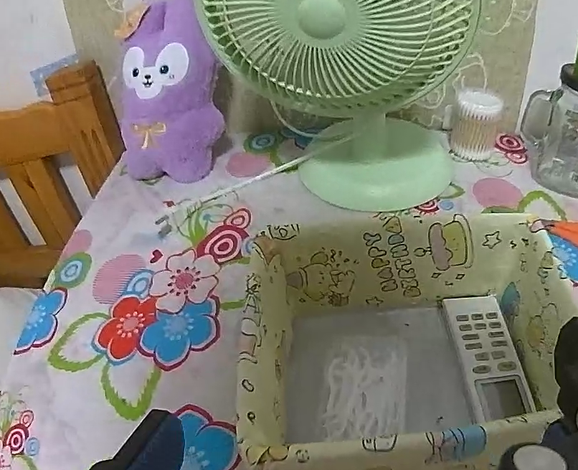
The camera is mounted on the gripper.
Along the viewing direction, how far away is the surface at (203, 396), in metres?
The distance between the lens and the surface at (203, 396) is 0.311 metres.

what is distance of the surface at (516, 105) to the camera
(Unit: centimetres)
The range from the camera to the surface at (516, 105) is 51.2 centimetres.

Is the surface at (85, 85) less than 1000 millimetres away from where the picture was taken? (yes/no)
Yes

